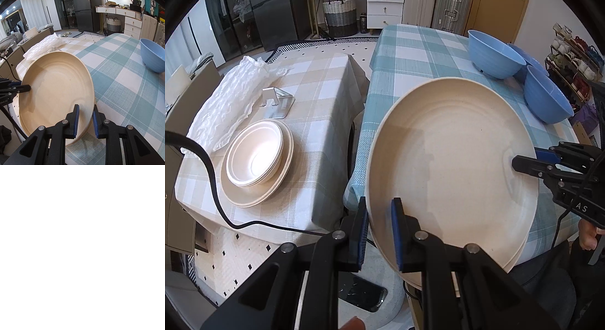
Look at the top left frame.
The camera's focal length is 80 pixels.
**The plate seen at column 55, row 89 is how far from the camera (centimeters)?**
17.0 centimeters

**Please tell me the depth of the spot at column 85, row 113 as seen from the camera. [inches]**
4.9 inches

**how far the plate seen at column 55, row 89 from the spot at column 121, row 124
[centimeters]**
17.1 centimeters

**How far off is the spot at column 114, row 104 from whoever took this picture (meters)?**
0.176 meters

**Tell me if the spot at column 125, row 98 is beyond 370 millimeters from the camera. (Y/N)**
N

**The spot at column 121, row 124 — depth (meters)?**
0.142 meters

